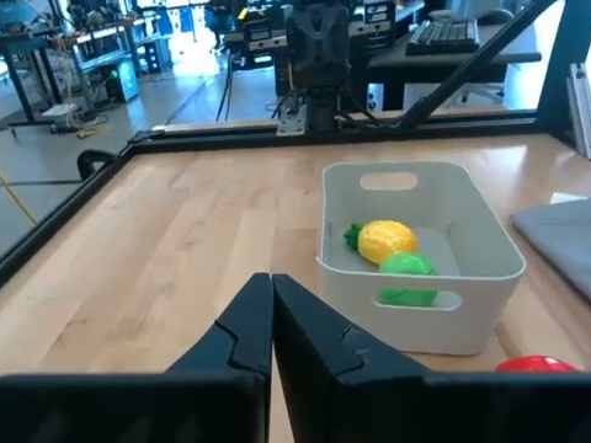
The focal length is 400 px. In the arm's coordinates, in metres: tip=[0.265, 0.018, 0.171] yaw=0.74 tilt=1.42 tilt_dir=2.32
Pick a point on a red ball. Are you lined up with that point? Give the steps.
Red ball: at (536, 363)
Where the gripper would land, going straight down: below the image
Offset right in the image: about 0.159 m
Offset up in the image: about 0.084 m
Image right, in the arm's axes = (cos(yaw), sin(yaw)) = (cos(0.74), sin(0.74)) = (0.738, 0.674)
Image up, in the arm's axes = (-sin(yaw), cos(yaw)) = (-0.674, 0.738)
Move = offset right * image right + offset up * image up = 0.159 * (0.738, 0.674) + 0.084 * (-0.674, 0.738) = (0.061, 0.169) m
New position = tip + move = (0.265, 0.018) + (0.061, 0.169) = (0.326, 0.187) m
Distance to move = sqrt(0.061^2 + 0.169^2) = 0.180 m
Lined up (within 0.02 m)? 0.180 >= 0.02, so no
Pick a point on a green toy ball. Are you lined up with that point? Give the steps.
Green toy ball: at (404, 263)
Where the gripper would land, going straight down: below the image
Offset right in the image: about 0.114 m
Offset up in the image: about 0.183 m
Image right, in the arm's axes = (cos(yaw), sin(yaw)) = (cos(0.74), sin(0.74)) = (0.738, 0.674)
Image up, in the arm's axes = (-sin(yaw), cos(yaw)) = (-0.674, 0.738)
Move = offset right * image right + offset up * image up = 0.114 * (0.738, 0.674) + 0.183 * (-0.674, 0.738) = (-0.039, 0.212) m
New position = tip + move = (0.265, 0.018) + (-0.039, 0.212) = (0.226, 0.230) m
Distance to move = sqrt((-0.039)^2 + 0.212^2) = 0.216 m
Lined up (within 0.02 m)? 0.216 >= 0.02, so no
